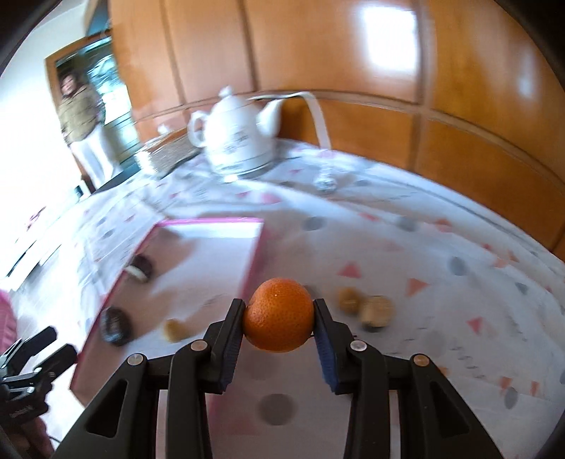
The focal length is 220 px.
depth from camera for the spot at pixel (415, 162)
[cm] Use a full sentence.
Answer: From the lens, the spot at pixel (415, 162) is about 32.0 centimetres away.
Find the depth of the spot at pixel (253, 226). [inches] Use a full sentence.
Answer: The depth of the spot at pixel (253, 226) is 11.0 inches.
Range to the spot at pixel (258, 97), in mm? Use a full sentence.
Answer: The z-distance from the camera to the spot at pixel (258, 97) is 434 millimetres.
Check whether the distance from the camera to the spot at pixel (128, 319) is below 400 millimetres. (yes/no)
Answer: Yes
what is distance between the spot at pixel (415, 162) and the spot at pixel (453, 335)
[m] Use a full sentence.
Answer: The estimated distance from the spot at pixel (453, 335) to the spot at pixel (415, 162) is 0.303 metres.
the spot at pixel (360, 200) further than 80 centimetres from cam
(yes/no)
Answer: No
